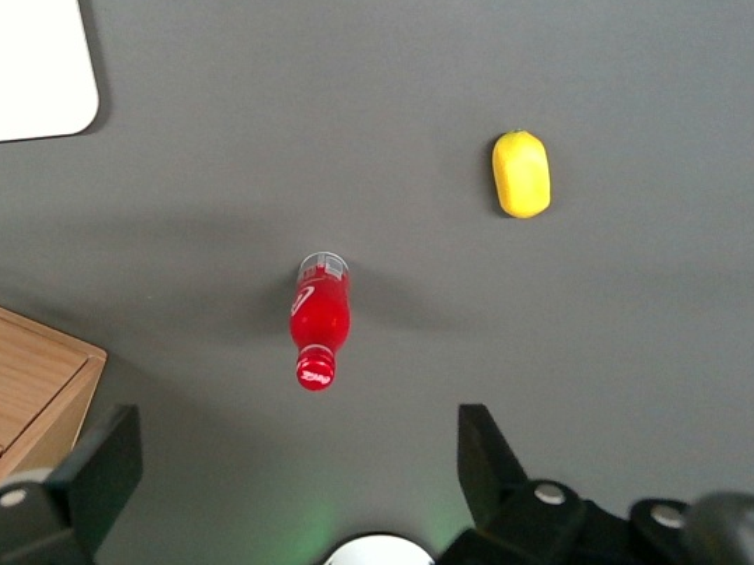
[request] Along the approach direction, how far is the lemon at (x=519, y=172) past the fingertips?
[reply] about 33.8 cm
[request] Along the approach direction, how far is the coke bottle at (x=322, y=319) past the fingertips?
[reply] about 27.7 cm
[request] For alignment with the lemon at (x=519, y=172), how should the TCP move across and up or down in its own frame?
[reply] 18.0 cm right and 6.2 cm up
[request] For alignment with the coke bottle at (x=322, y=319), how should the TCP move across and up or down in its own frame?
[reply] 0.4 cm right and 5.5 cm down
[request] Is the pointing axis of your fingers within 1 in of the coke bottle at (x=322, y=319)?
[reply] no
